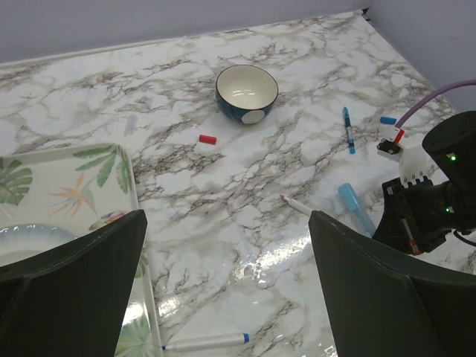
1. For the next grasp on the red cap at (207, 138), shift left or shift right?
Looks like left.
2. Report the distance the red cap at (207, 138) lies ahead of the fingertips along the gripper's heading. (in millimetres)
Around 313 millimetres to go.
